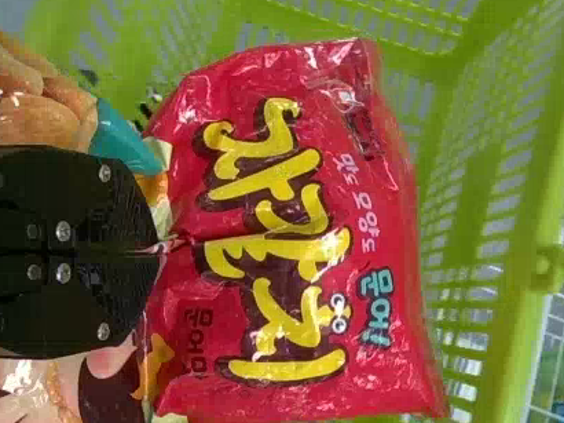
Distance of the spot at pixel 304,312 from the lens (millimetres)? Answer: That's 198 mm.
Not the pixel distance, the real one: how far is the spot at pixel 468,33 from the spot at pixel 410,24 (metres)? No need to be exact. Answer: ~0.06 m
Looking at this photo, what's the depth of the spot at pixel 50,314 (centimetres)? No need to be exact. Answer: I'd estimate 13 cm.
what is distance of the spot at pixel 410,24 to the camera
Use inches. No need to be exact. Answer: Maybe 20 in.
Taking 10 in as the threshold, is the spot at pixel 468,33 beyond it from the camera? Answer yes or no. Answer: yes
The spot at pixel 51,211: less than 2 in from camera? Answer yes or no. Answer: no
